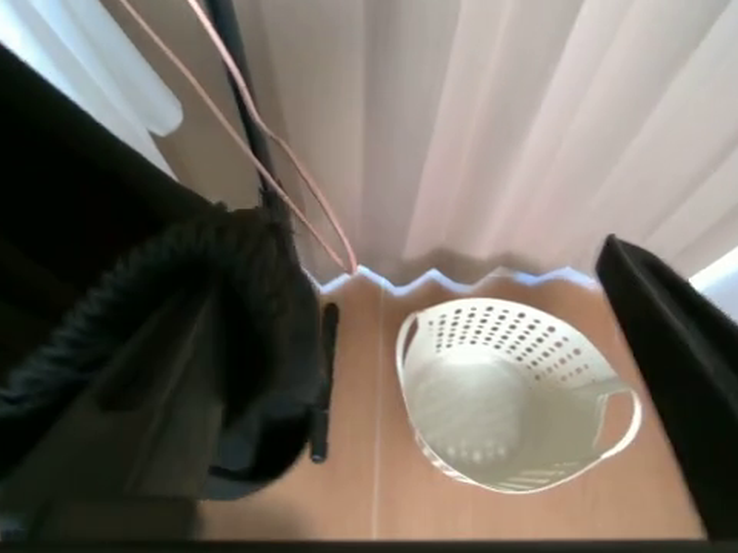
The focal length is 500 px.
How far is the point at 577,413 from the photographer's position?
3.410 ft

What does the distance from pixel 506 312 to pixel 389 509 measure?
0.535 metres

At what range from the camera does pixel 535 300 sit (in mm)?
1347

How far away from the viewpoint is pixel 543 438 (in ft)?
3.651

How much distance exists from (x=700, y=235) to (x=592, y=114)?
521 mm

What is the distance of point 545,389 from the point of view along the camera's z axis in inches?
46.74

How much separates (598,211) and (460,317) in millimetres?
369

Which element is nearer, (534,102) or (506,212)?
(534,102)

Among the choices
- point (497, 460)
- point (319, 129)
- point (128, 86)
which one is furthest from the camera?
point (497, 460)

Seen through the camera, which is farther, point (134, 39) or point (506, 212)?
point (506, 212)

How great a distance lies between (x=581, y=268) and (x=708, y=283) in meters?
0.303

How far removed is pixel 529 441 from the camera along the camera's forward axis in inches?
44.89

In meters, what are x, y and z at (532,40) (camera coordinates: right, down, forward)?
(0.217, -0.313, 0.652)

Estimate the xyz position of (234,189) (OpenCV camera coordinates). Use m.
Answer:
(-0.269, -0.175, 1.023)

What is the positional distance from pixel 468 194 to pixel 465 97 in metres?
0.278

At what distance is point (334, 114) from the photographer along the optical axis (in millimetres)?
825

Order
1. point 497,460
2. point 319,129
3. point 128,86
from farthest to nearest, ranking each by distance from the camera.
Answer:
point 497,460 > point 319,129 > point 128,86

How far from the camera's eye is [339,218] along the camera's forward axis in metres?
1.154

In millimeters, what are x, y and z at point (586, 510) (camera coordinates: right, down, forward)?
(518, 558, 1159)

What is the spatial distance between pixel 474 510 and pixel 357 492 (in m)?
0.280

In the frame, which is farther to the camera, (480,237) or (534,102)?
(480,237)

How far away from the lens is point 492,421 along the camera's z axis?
1195mm

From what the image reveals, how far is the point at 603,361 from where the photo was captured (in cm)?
98.3
